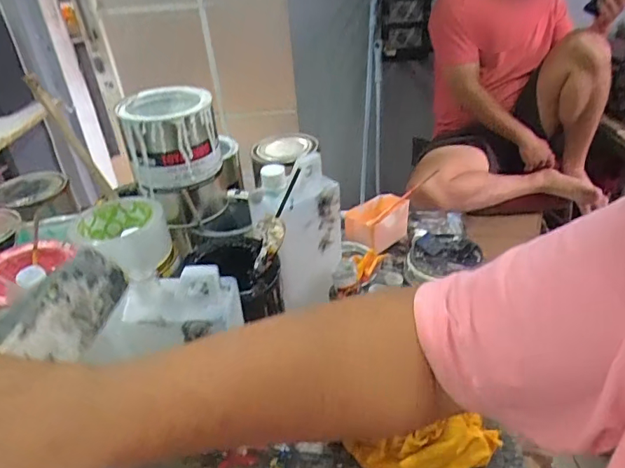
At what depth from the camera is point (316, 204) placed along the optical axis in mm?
534

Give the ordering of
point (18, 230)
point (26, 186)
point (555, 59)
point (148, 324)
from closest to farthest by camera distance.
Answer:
point (148, 324) < point (18, 230) < point (26, 186) < point (555, 59)

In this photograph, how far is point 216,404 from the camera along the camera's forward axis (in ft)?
0.758

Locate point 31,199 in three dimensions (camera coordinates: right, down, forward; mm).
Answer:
(-398, -49, 686)

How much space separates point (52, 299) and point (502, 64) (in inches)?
72.88

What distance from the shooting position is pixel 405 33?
1679mm

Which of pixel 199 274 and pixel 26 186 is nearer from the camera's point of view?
pixel 199 274

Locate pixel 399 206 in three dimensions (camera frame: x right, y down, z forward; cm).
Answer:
(14.5, -4.6, 81.1)

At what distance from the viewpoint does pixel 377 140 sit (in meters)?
2.069

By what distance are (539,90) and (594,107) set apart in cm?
30.4

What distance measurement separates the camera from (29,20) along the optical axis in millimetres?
1704

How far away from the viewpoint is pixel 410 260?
0.703m

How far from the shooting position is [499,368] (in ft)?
0.908

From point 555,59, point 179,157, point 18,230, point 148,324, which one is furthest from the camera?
point 555,59

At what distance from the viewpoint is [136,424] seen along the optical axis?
0.212 m

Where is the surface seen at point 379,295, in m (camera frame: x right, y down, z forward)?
(0.044, 0.041, 0.320)

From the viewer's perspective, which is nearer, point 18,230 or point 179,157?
point 179,157

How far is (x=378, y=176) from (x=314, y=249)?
181.8 centimetres

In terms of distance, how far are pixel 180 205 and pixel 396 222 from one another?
35.2 centimetres

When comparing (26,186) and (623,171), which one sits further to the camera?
(623,171)

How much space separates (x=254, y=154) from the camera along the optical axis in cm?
75.1

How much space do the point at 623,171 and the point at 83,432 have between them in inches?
78.95

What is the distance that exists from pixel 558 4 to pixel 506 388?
1.875 meters
